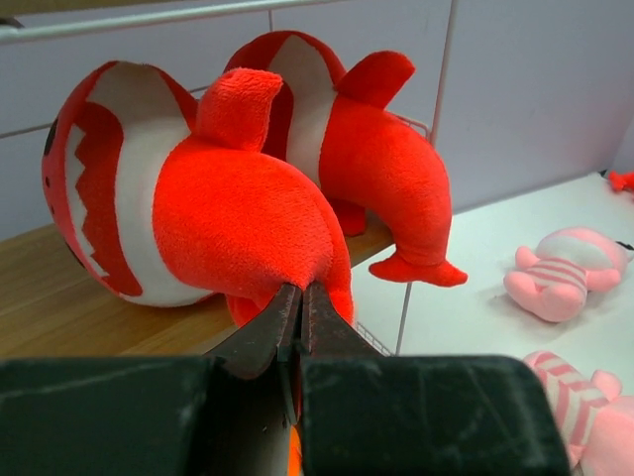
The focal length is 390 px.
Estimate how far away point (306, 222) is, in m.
0.142
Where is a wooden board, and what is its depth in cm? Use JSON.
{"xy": [55, 312], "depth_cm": 23.4}
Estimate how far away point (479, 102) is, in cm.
61.2
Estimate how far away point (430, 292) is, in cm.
57.4
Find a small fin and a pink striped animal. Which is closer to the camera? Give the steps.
Small fin: pixel (372, 83), depth ≈ 23.1 cm
Pink striped animal: pixel (576, 262), depth ≈ 52.2 cm
Depths: 23.1 < 52.2
Closer to the camera: small fin
